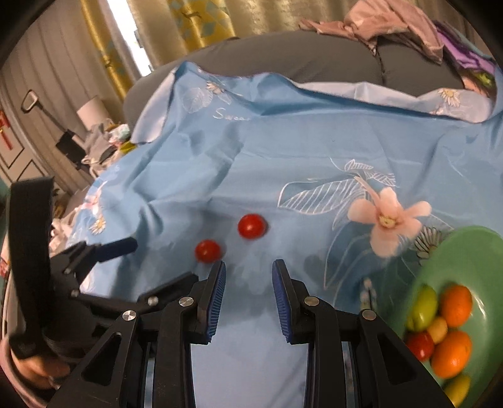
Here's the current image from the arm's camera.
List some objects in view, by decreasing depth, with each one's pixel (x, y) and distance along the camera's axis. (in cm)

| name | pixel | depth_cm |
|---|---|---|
| blue floral cloth | [265, 168] | 26.8 |
| red tomato | [252, 226] | 20.4 |
| red tomato | [207, 251] | 20.1 |

